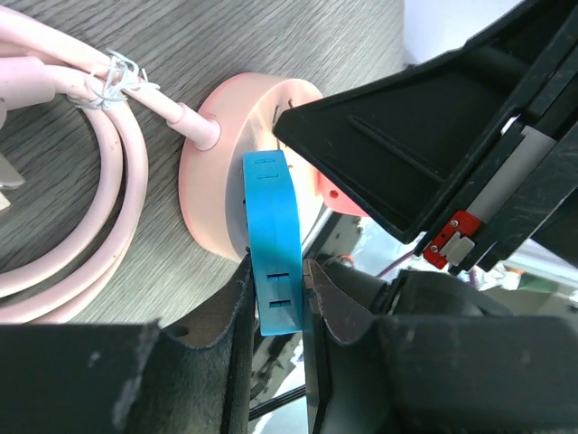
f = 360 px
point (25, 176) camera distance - 110 mm
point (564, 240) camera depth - 108 mm
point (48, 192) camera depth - 117 mm
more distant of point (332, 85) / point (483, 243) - Point (332, 85)
